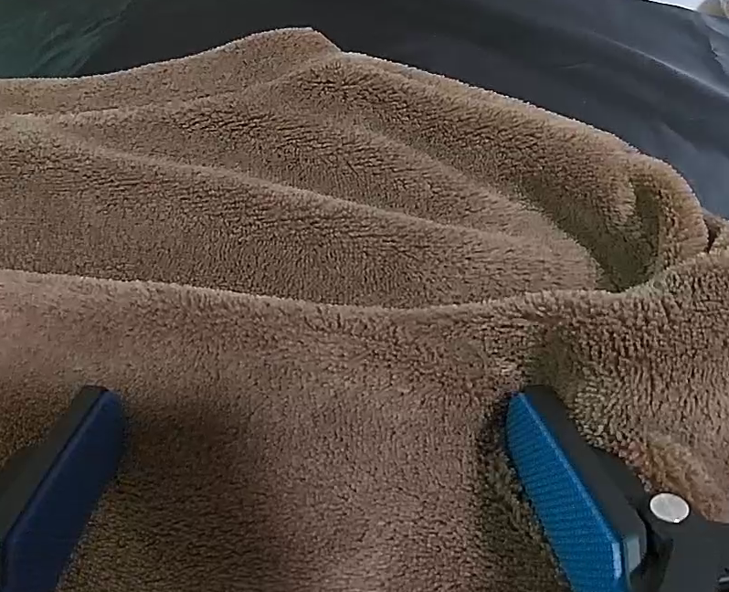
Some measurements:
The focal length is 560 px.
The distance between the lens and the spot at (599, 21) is 242 mm.
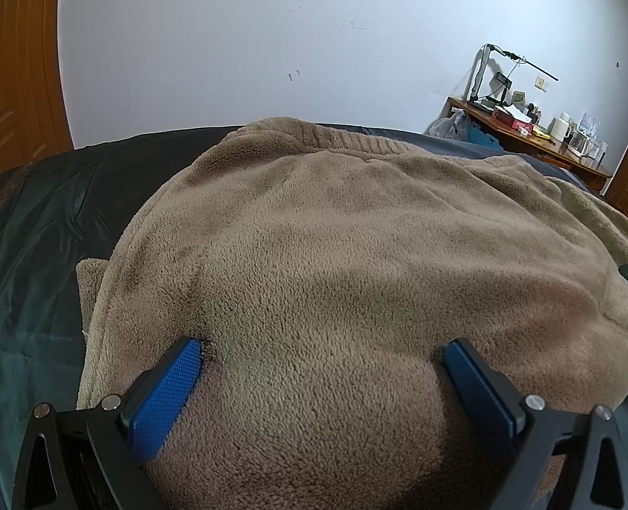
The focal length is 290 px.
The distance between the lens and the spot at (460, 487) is 68 mm.
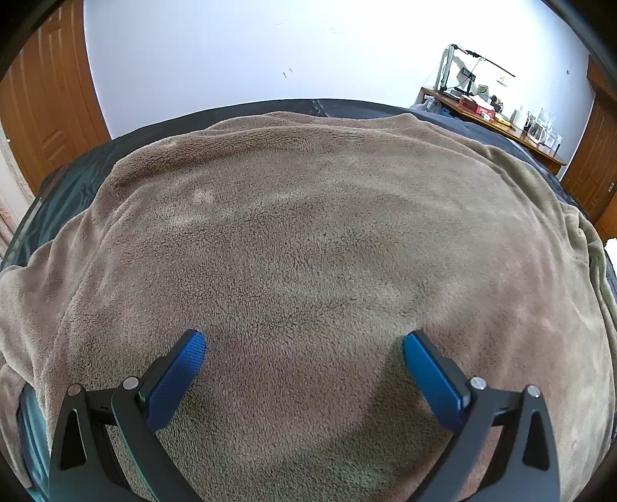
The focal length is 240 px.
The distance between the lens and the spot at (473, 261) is 147 mm.
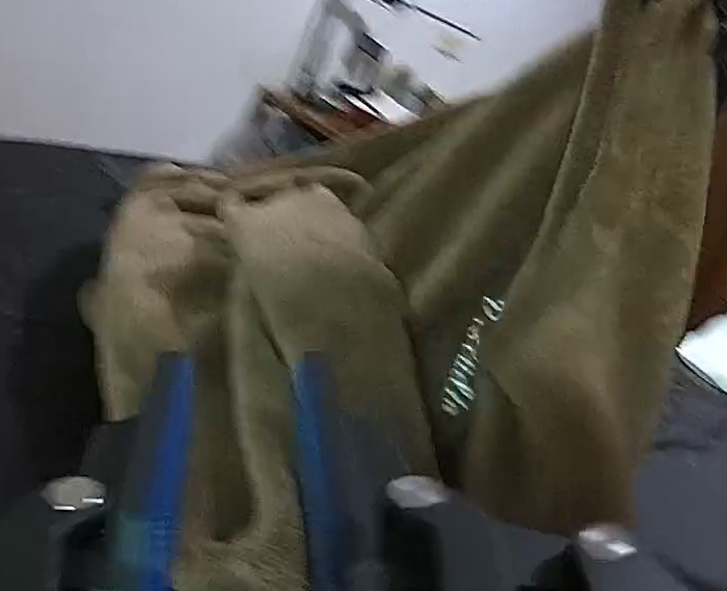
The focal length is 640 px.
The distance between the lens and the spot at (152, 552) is 78 mm.
